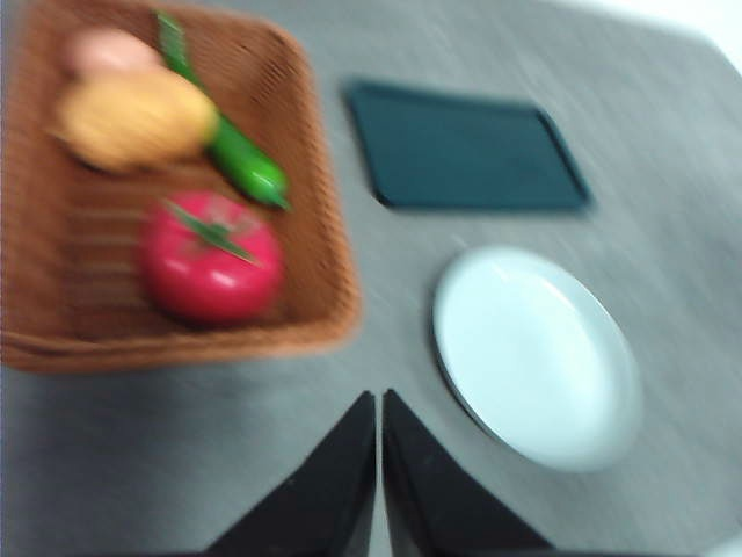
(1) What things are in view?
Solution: A brown basket holding a red tomato, a long green vegetable, a yellow item and a pinkish item, plus a dark tray, a white plate and a black gripper.
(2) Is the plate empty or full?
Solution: The plate is empty.
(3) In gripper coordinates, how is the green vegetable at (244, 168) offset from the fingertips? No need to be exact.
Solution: Left: 0.10 meters, up: 0.01 meters, forward: 0.27 meters
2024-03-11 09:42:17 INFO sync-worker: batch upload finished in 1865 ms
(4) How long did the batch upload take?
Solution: 1865 ms
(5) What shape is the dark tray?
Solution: Rectangular with rounded corners
